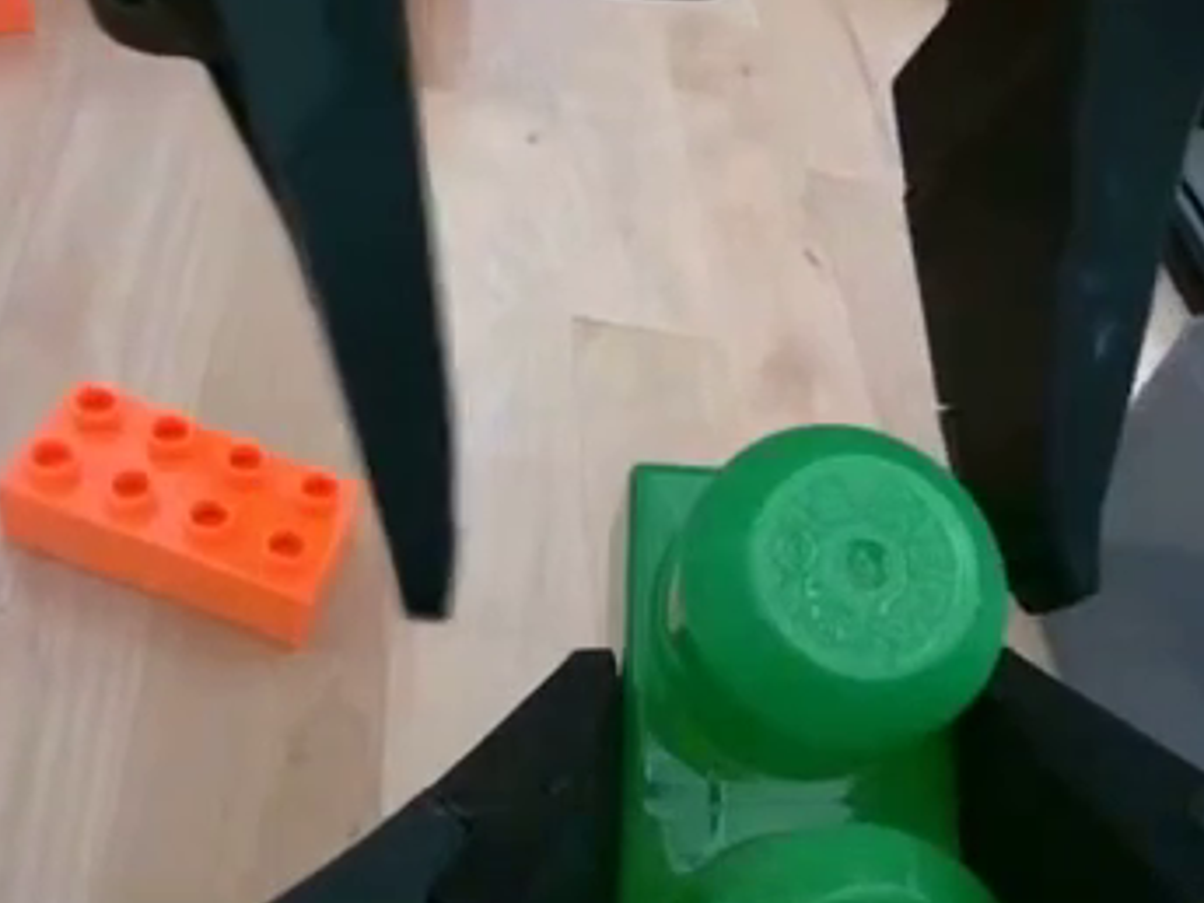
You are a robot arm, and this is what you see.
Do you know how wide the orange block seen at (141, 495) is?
3 centimetres

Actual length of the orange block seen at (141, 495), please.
6 centimetres

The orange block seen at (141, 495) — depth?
22 centimetres

